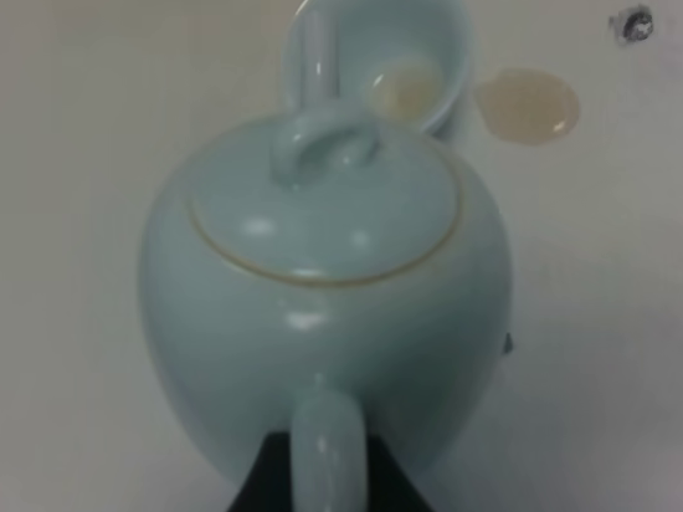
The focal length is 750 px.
- The handle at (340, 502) doesn't move. Which way, right or left, does the small tea stain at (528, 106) need to travel in the image to reach it?
= left
- Does moving the small tea stain to where the handle is mean moving it farther from the camera or closer to the camera?
= closer
- Is the small tea stain too broad to fit between fingers with a 0.062 metres opening? (yes/no)
= no
- I need the image direction: is the handle up or down from the small tea stain in this shot?
= down
